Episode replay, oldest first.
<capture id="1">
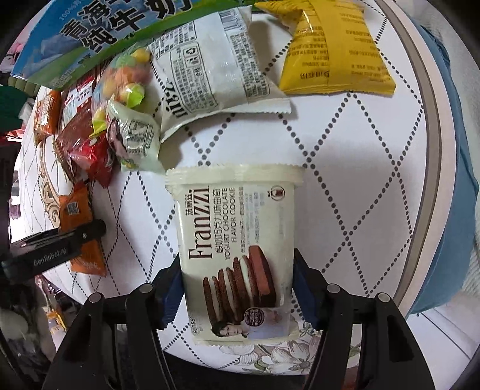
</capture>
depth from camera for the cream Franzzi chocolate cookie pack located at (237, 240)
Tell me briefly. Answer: Maybe 8.1 centimetres.
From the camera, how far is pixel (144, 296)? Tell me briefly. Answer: About 6.1 centimetres.
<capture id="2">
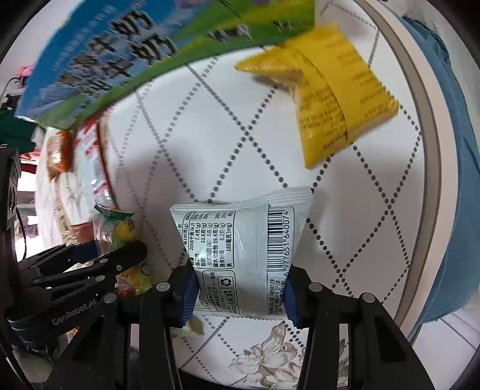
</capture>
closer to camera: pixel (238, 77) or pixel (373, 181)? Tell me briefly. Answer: It looks like pixel (373, 181) is nearer.
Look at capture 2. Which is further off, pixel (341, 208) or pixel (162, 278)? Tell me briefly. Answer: The more distant is pixel (162, 278).
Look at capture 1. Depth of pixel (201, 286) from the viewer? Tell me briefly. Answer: I'd say 8.1 centimetres.
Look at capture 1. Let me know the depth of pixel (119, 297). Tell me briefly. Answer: I'd estimate 6.2 centimetres.
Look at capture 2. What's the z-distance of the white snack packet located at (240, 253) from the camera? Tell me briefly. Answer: Estimated at 9.0 centimetres.
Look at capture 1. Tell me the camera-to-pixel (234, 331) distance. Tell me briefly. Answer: Looks like 8.0 centimetres.
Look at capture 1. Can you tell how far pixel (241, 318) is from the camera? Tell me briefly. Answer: Approximately 8.0 centimetres.
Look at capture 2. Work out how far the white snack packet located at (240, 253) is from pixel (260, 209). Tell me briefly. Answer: 2.4 centimetres
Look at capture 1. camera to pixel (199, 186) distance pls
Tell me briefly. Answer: Roughly 8.1 centimetres from the viewpoint.
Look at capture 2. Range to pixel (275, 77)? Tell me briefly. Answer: Roughly 9.3 centimetres from the viewpoint.
